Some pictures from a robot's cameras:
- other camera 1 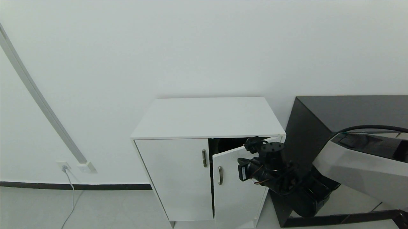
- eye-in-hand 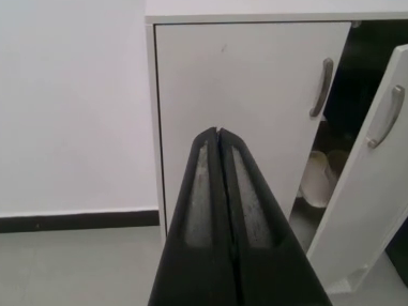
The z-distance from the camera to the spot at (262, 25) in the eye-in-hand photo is 42.3 centimetres.
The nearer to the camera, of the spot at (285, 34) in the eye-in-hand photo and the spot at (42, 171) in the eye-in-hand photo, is the spot at (285, 34) in the eye-in-hand photo.
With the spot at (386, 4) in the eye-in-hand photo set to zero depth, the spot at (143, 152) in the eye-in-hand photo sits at 45.1 centimetres.
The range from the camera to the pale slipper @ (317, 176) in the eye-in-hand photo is 79.4 centimetres.
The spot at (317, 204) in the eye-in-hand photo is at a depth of 73.2 centimetres.
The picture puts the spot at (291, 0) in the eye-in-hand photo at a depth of 44.7 centimetres.
